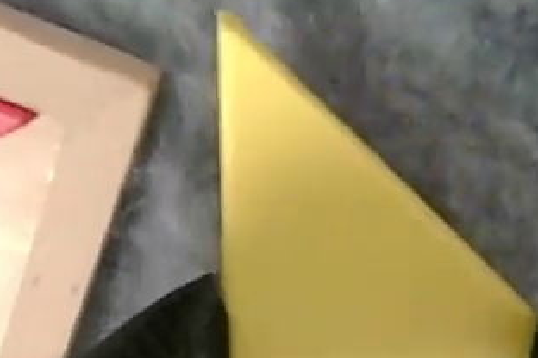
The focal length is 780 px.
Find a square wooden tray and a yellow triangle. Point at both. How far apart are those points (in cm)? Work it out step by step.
Square wooden tray: at (31, 193), depth ≈ 11.8 cm
Yellow triangle: at (373, 327), depth ≈ 11.1 cm
Offset across the image ≈ 5.5 cm
Depth offset = 11.8 - 11.1 = 0.7 cm
Distance = √(offset across the image² + depth offset²) = √(5.5² + 0.7²) = 5.5 cm
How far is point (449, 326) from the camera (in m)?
0.111
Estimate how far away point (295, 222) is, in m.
0.104
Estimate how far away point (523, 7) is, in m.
0.109
